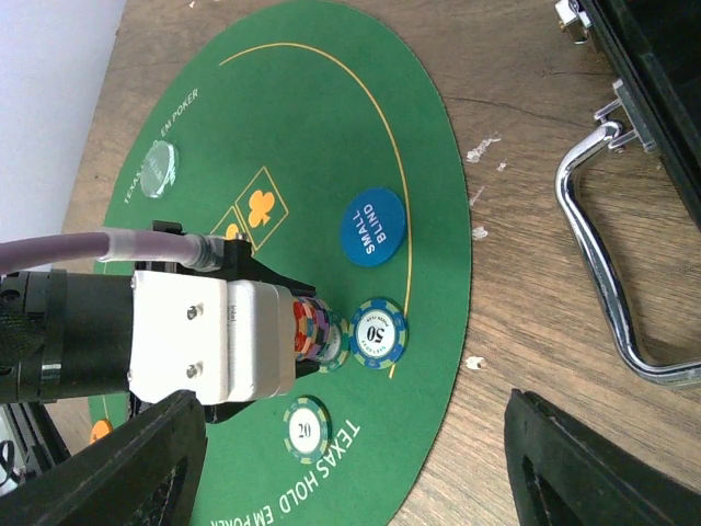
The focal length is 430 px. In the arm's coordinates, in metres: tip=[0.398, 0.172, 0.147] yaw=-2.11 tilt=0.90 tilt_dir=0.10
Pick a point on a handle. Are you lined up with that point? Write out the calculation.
Handle: pixel (680, 375)
Where the gripper would land if lowered vertically: (527, 391)
Error right in the picture ≈ 0.058 m
Error up in the picture ≈ 0.008 m
Picture right, in the arm's axes = (cos(yaw), sin(yaw)) = (cos(-2.11), sin(-2.11)) = (-0.513, -0.858)
Picture up, in the arm's axes = (-sin(yaw), cos(yaw)) = (0.858, -0.513)
Move = error right × picture right + error up × picture up = 0.058 × (-0.513, -0.858) + 0.008 × (0.858, -0.513) = (-0.023, -0.054) m
New position = tip + move = (0.398, 0.172) + (-0.023, -0.054) = (0.375, 0.118) m
Length of the move = √((-0.023)² + (-0.054)²) = 0.059 m
Lined up (within 0.02 m)? 0.059 ≥ 0.02, so no
